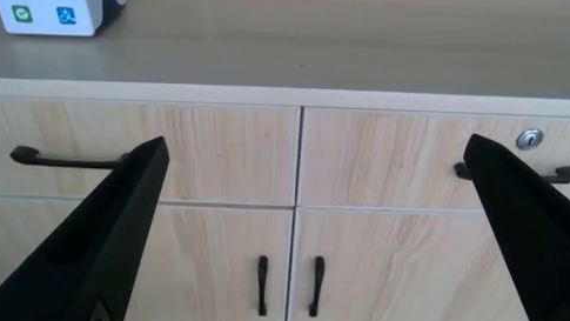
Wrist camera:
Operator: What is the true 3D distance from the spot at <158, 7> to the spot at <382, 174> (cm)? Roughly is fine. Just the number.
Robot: 36
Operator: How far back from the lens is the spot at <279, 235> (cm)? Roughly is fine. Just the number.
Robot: 48
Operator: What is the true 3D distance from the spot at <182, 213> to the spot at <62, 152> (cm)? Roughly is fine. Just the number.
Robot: 14
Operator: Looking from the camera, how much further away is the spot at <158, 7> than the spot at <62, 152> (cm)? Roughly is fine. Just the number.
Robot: 11
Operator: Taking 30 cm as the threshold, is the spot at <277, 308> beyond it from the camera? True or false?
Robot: True.
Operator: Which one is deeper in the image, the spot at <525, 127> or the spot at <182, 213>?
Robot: spot at <182, 213>
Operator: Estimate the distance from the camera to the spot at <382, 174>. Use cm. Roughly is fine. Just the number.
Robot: 41
